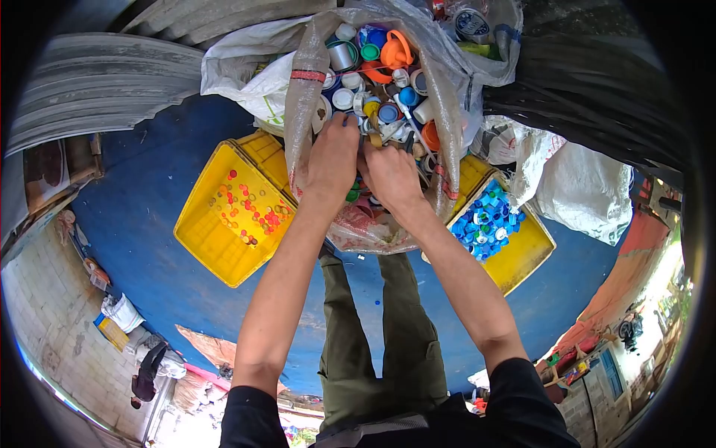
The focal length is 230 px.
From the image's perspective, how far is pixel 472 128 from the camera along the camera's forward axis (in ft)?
1.619

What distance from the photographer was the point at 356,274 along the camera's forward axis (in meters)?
1.334

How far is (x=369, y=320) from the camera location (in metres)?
1.491

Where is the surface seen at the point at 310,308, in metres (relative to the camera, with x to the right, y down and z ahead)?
(-0.299, 0.617, 1.607)

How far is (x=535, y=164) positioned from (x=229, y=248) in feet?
4.411

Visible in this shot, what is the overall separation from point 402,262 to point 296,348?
178.6 cm

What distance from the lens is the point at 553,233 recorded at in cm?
101.4

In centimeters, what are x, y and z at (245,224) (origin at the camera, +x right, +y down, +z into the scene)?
(-57.1, -0.4, 115.9)

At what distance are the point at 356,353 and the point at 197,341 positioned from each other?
2.969 m

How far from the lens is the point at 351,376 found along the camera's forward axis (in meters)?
0.520

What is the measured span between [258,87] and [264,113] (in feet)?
0.627

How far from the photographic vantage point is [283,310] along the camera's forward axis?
257 millimetres

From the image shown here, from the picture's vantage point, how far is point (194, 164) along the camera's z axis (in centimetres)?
101.7

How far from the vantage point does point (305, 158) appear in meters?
0.343

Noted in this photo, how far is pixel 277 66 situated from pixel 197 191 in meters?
0.653

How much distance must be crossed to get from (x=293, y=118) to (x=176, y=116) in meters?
1.103

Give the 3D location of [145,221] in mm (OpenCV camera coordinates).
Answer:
(-1602, -27, 1241)

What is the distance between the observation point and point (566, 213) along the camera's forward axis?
0.460 meters

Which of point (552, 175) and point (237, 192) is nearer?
point (552, 175)

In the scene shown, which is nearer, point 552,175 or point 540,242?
point 552,175
